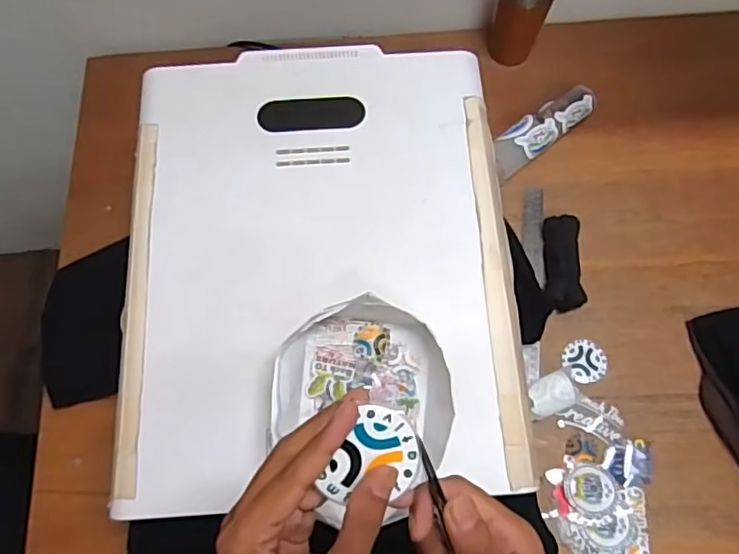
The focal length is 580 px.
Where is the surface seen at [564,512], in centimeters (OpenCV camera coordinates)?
(22.8, 27.4, 68.2)

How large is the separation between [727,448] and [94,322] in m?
0.81

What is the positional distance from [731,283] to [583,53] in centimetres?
41.5

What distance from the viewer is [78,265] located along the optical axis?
78.5cm

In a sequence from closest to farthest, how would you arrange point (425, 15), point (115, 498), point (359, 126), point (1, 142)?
point (115, 498)
point (359, 126)
point (425, 15)
point (1, 142)

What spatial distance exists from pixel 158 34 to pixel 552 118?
31.58 inches

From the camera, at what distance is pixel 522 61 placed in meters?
0.91

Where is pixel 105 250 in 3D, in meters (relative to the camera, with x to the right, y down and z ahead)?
(-0.365, -0.037, 0.809)

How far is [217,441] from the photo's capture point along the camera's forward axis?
0.55m

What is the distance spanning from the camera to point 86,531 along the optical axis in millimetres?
683

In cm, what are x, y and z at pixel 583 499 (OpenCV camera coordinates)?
(25.0, 26.0, 68.1)

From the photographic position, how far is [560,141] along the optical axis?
854mm

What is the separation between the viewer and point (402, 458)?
1.056 feet

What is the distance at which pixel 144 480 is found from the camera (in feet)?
1.77

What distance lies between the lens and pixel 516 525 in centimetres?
33.0

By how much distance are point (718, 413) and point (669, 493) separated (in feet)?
0.38

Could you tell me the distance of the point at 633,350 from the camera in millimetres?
747

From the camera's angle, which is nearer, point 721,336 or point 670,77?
point 721,336

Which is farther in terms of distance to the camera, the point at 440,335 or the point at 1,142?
the point at 1,142

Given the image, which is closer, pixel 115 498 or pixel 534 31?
pixel 115 498

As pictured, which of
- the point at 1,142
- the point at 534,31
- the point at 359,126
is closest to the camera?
the point at 359,126

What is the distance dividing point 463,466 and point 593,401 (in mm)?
277

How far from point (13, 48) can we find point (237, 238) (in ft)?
4.92
